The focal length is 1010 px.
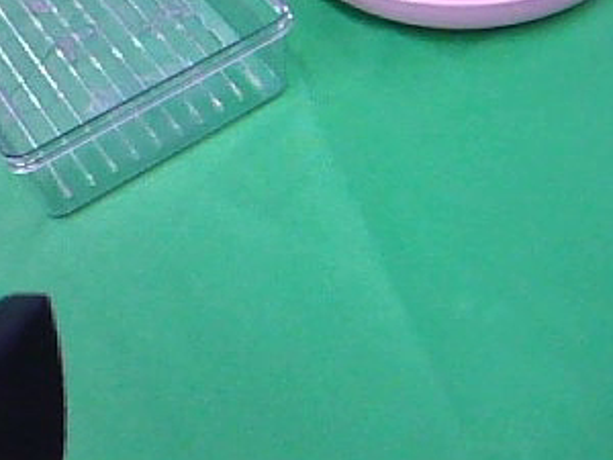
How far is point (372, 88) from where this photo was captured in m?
0.47

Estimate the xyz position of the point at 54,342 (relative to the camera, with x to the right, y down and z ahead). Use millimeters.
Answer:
(-29, 13, 124)

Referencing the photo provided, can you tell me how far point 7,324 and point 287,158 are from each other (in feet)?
1.12

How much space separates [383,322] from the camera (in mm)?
400

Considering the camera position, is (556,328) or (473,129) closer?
(556,328)

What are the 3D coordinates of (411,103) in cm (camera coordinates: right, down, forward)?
(4.8, -5.8, 45.7)

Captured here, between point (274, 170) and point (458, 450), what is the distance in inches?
5.67

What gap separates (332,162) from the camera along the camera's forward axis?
444 millimetres

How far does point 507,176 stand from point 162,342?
0.16 metres

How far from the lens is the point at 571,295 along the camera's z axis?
0.40 metres

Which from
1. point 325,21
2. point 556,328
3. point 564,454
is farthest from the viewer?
point 325,21

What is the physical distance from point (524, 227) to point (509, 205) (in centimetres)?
1.2

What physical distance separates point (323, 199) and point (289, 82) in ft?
0.23

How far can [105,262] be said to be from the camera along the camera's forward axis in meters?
0.43

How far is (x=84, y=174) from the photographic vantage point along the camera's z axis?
427 millimetres

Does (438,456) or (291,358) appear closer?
(438,456)

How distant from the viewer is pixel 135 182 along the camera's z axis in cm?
44.8

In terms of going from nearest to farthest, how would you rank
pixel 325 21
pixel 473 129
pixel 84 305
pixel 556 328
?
pixel 556 328 → pixel 84 305 → pixel 473 129 → pixel 325 21

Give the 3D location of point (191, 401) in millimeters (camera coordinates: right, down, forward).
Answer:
(-42, 63, 390)

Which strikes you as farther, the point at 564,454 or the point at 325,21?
the point at 325,21

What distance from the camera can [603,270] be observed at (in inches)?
15.84

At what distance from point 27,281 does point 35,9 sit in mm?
161

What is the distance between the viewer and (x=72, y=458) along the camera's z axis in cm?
38.3
